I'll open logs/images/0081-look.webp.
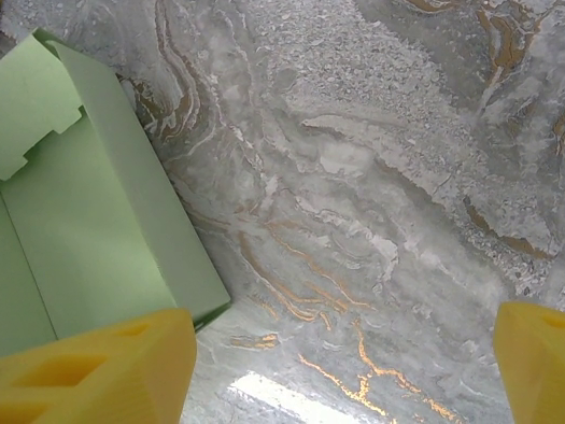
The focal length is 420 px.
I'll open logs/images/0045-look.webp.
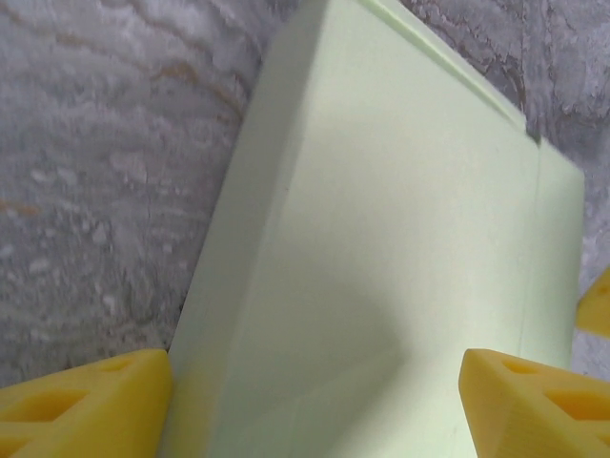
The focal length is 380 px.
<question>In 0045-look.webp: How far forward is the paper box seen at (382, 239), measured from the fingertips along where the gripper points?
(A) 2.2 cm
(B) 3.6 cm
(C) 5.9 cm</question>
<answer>(A) 2.2 cm</answer>
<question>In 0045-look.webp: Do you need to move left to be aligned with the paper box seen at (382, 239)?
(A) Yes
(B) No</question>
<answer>(B) No</answer>
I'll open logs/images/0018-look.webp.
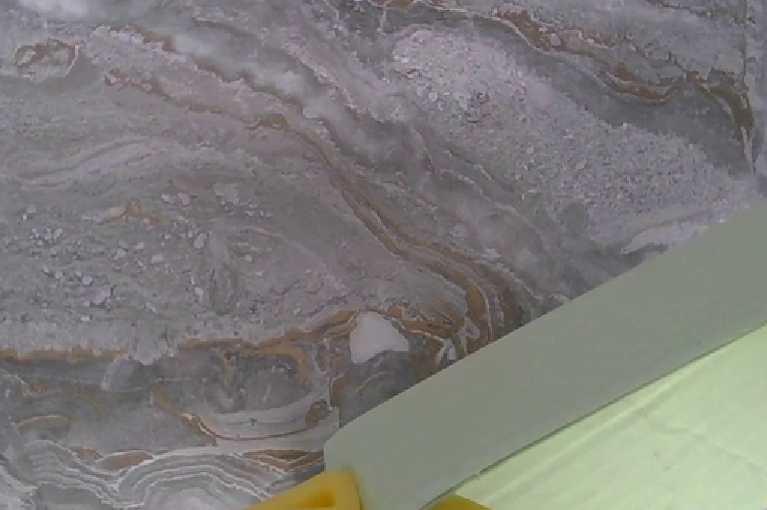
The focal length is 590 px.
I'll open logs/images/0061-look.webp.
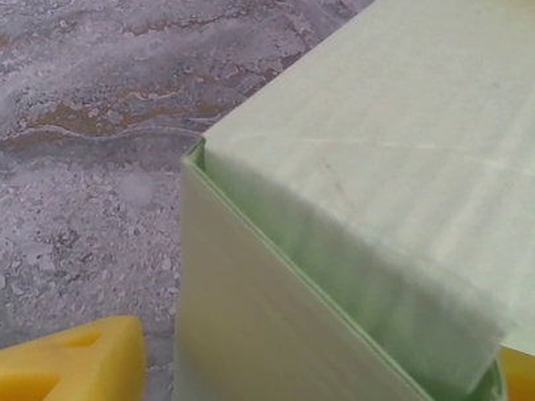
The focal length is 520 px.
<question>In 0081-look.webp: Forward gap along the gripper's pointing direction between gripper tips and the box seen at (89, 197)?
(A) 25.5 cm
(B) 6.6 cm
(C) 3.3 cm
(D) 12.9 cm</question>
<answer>(D) 12.9 cm</answer>
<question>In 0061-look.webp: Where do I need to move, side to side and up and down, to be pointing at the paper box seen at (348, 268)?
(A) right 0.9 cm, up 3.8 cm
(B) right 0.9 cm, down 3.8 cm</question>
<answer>(A) right 0.9 cm, up 3.8 cm</answer>
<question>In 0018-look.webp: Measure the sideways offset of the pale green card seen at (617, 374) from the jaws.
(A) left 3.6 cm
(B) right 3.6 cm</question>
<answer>(B) right 3.6 cm</answer>
